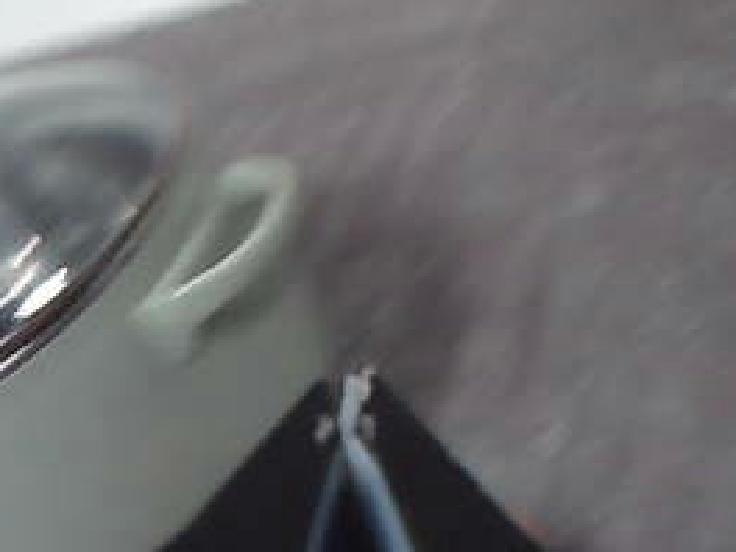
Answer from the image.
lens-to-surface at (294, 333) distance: 0.443 meters
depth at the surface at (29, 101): 0.507 meters
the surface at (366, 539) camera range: 0.111 meters
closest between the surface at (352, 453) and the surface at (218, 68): the surface at (352, 453)
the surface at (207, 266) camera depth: 0.395 meters
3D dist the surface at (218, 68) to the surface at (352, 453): 0.727 meters
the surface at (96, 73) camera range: 0.487 meters
